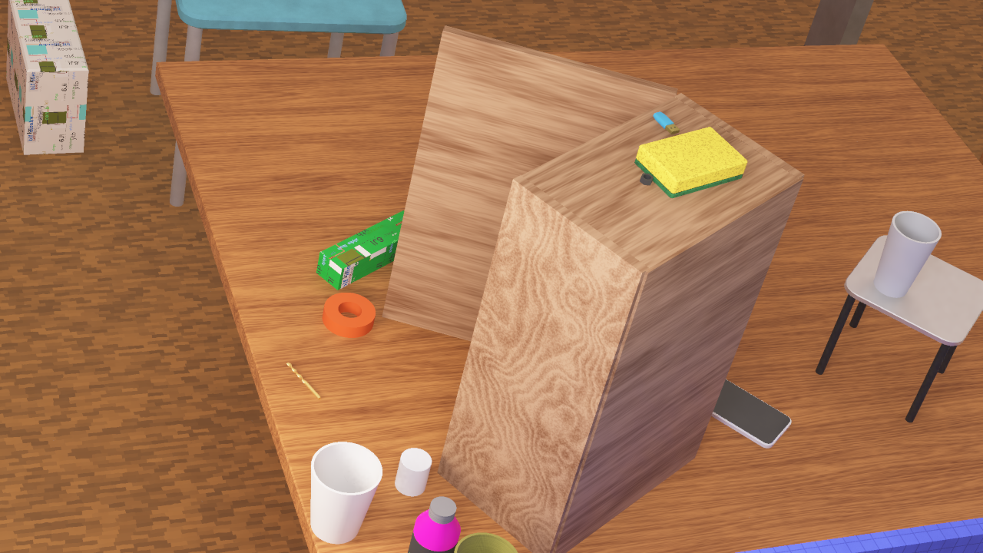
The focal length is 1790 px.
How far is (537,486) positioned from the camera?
2101 mm

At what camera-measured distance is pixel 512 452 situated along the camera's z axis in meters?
2.108

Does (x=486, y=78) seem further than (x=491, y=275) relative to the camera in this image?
Yes

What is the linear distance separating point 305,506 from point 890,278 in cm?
84.0

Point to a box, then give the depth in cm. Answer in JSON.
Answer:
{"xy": [360, 253], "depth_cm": 245.4}

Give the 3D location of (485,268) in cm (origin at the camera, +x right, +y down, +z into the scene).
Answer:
(-0.7, -1.0, 233.5)

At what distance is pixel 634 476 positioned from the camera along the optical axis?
2.196 m

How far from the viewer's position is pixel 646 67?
302.9cm

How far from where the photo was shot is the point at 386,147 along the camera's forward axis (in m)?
2.714

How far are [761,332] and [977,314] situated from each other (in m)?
0.305

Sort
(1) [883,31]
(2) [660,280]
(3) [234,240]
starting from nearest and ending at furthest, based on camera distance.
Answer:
(2) [660,280] → (3) [234,240] → (1) [883,31]

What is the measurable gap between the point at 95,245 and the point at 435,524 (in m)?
1.658

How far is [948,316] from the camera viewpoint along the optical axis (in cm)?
240.3

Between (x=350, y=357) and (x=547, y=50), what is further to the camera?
(x=547, y=50)

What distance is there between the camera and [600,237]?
1.882 metres

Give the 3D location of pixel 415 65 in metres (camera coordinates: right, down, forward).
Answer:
(-0.123, -0.341, 2.897)

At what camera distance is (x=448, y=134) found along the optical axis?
2215 millimetres

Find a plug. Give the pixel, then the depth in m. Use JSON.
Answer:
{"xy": [666, 123], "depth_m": 2.057}

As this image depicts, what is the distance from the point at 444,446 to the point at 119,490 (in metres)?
1.025
